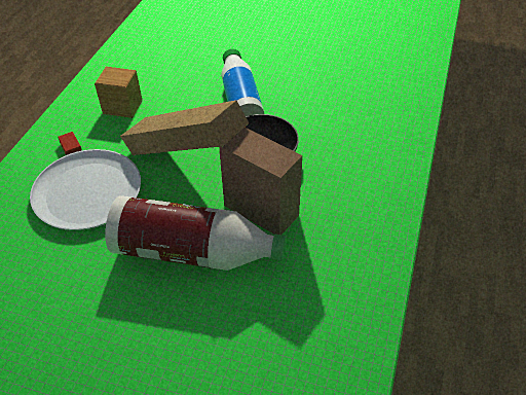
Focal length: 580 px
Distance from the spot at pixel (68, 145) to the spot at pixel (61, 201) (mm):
94
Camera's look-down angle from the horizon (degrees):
48
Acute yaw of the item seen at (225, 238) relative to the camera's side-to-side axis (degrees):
11
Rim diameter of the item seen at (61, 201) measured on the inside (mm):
141
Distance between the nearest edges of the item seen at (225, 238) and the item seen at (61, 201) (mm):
13
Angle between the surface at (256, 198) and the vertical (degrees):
0
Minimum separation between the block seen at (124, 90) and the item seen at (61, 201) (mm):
85
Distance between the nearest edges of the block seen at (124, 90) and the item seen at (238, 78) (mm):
127
